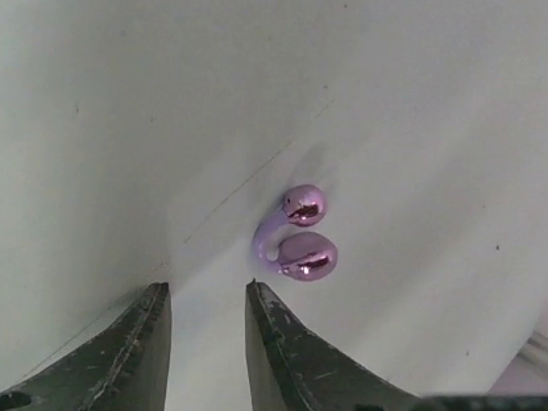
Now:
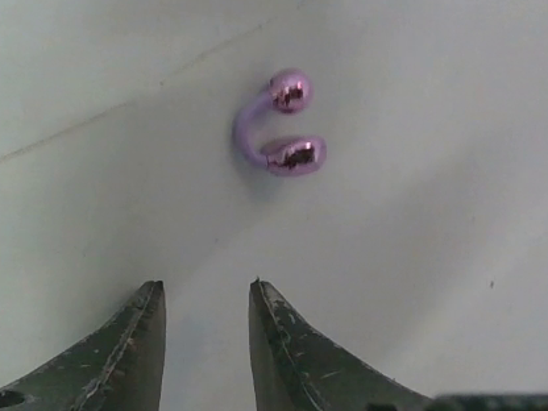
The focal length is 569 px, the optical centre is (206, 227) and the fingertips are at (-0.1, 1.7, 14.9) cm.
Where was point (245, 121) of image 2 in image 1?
[262, 235]
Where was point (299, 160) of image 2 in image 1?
[314, 264]
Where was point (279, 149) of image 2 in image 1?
[295, 260]
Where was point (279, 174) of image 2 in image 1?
[295, 277]
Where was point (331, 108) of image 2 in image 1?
[342, 212]
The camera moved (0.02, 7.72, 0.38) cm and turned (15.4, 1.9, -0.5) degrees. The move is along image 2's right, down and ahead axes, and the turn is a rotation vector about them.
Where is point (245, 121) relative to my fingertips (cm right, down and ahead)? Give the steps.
In image 1: (262, 235)
Lens distortion: small
Corrected for the turn = (262, 235) rotated by (-15.4, -1.9, 0.5) degrees = (244, 393)
Shift in y = 393 - 121 = 272 px
Pixels from centre = 393 - 227 = 166 px
Depth = (focal length · move down - pixels from centre · move ahead) / shift = (569 · 7.72 - 166 · 0.38) / 272 = (4392.68 - 63.08) / 272 = 4329.6 / 272 = 15.9 cm
Right of the camera = (x - centre x) · depth / focal length = (245 - 206) · 15.9 / 569 = 1.1 cm
Down from the camera = (y - centre y) · depth / focal length = (121 - 227) · 15.9 / 569 = -3.0 cm
Offset = (right, down, depth) - fingertips = (1.1, -3.0, 15.9) - (-0.1, 1.7, 14.9) = (1.2, -4.7, 1.0) cm
Between the fingers? no
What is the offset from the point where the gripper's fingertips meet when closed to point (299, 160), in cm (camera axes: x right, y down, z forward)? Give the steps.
In image 1: (314, 264)
Lens distortion: small
Corrected for the turn = (314, 264) rotated by (-15.4, -1.9, 0.5) degrees = (299, 424)
Shift in y = 424 - 160 = 264 px
Pixels from centre = 424 - 227 = 197 px
Depth = (focal length · move down - pixels from centre · move ahead) / shift = (569 · 7.72 - 197 · 0.38) / 264 = (4392.68 - 74.86) / 264 = 4317.82 / 264 = 16.4 cm
Right of the camera = (x - centre x) · depth / focal length = (299 - 206) · 16.4 / 569 = 2.7 cm
Down from the camera = (y - centre y) · depth / focal length = (160 - 227) · 16.4 / 569 = -1.9 cm
Offset = (right, down, depth) - fingertips = (2.7, -1.9, 16.4) - (-0.1, 1.7, 14.9) = (2.8, -3.6, 1.5) cm
Between the fingers? no
